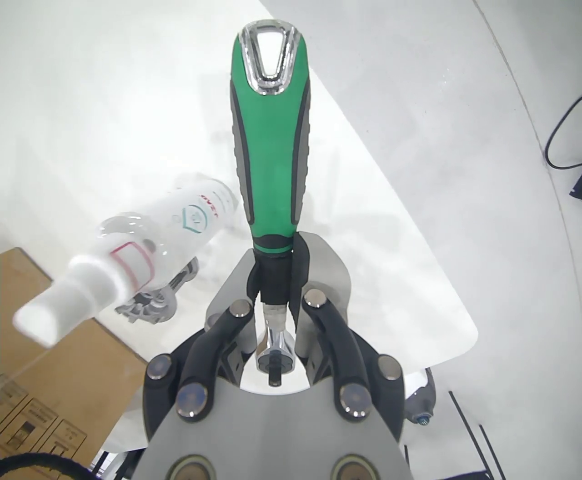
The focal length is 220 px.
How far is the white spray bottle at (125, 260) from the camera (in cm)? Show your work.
Real size ~ 3.4 cm
Opposite edges: (104, 221), (141, 291)
Apparent size = sqrt((141 - 104)**2 + (291 - 221)**2) = 79 px
Distance from the camera = focal length * real size / apparent size = 220 * 3.4 / 79 = 9.5 cm
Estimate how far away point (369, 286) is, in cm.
20.0
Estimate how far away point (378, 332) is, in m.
0.223
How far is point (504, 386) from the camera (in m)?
1.046
